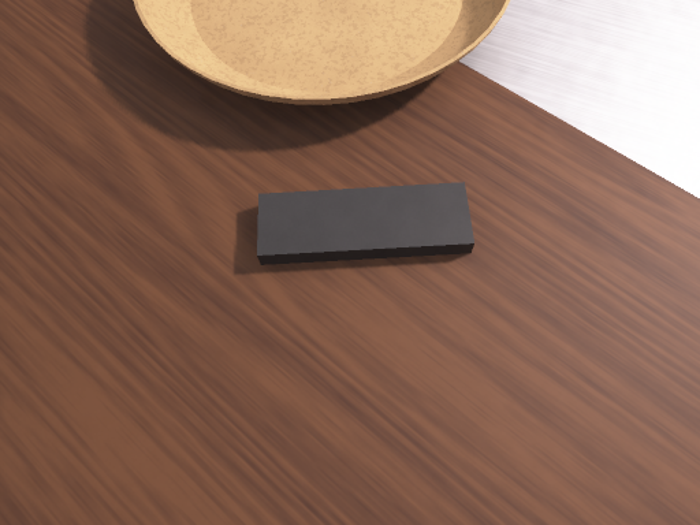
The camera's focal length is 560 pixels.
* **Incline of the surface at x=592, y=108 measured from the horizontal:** 0 degrees
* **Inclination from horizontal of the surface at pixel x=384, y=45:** 0 degrees
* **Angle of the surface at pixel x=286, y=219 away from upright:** 90 degrees
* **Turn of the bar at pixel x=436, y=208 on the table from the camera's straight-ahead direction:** 89 degrees
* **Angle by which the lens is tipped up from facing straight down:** 26 degrees
